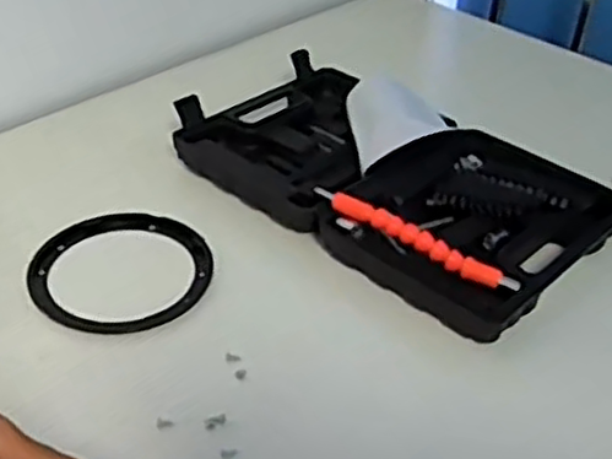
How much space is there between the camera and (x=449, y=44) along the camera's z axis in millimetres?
1180

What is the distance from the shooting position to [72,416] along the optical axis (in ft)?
1.722

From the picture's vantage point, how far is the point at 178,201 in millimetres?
743

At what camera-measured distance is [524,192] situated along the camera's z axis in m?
0.723

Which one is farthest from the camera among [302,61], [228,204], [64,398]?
[302,61]

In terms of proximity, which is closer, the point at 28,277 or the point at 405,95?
the point at 28,277

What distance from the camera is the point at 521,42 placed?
3.516ft

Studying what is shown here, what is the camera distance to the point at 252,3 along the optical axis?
137.0 centimetres

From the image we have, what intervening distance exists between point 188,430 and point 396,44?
80.7 cm

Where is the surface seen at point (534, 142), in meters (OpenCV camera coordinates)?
(0.319, -0.121, 1.190)

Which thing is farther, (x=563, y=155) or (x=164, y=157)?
(x=563, y=155)

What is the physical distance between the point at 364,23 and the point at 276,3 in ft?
0.743

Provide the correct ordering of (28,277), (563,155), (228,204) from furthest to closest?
(563,155) > (228,204) > (28,277)

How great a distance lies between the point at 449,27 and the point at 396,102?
1.469ft

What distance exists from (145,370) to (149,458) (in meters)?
0.071

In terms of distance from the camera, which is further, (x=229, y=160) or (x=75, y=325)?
(x=229, y=160)

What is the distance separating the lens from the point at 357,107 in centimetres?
77.8

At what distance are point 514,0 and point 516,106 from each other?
164 millimetres

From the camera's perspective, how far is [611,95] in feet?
3.351

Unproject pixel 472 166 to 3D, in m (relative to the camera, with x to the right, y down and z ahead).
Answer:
(0.149, -0.057, 0.761)

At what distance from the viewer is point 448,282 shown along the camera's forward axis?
626mm

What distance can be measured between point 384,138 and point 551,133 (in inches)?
19.68

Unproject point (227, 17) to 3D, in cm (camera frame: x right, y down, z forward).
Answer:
(-13.0, -35.0, 139.6)
